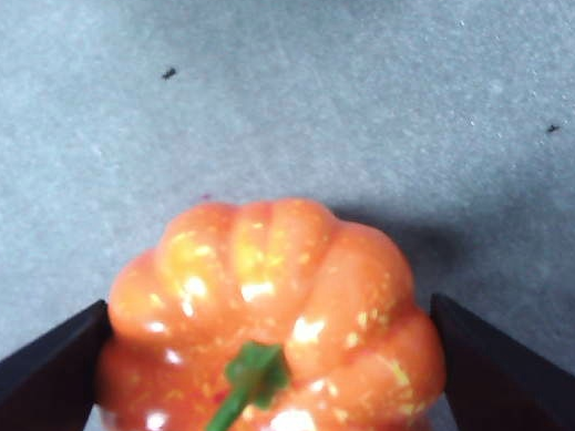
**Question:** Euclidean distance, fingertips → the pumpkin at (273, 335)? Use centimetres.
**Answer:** Roughly 2.7 cm.

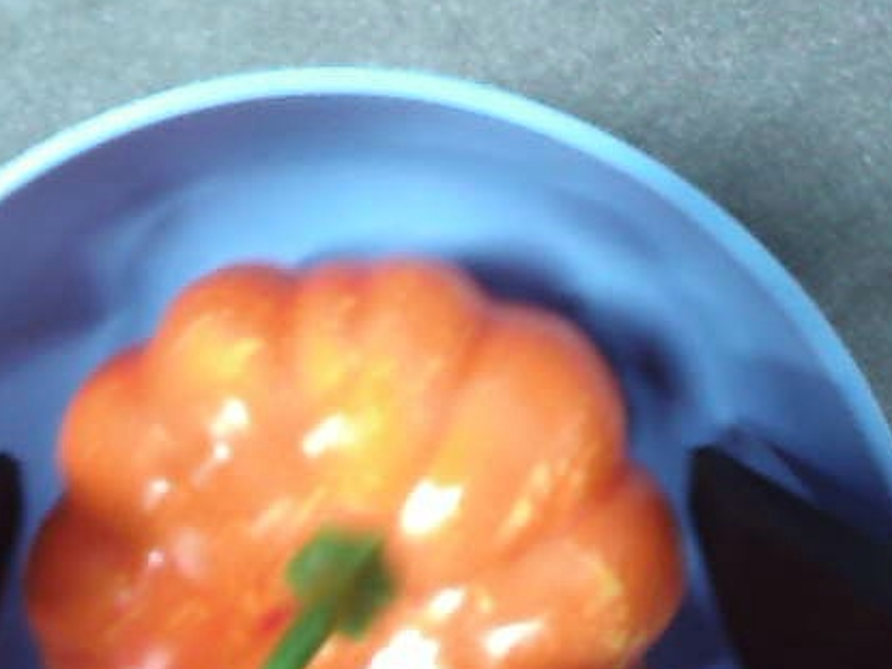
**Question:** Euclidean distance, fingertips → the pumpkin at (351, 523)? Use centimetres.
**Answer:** Roughly 1.6 cm.

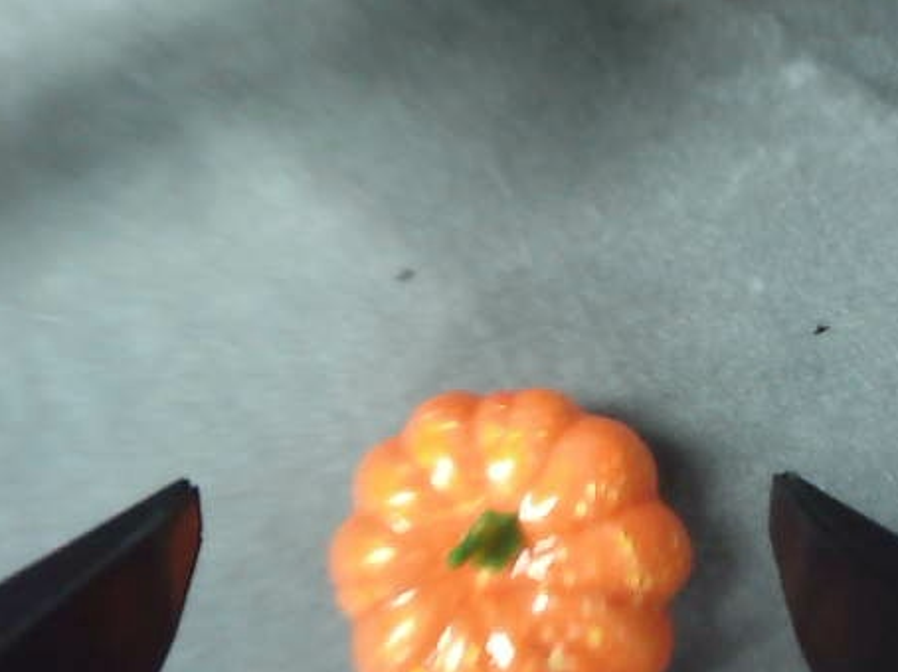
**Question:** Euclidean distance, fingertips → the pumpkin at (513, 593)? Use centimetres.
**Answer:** Roughly 8.0 cm.

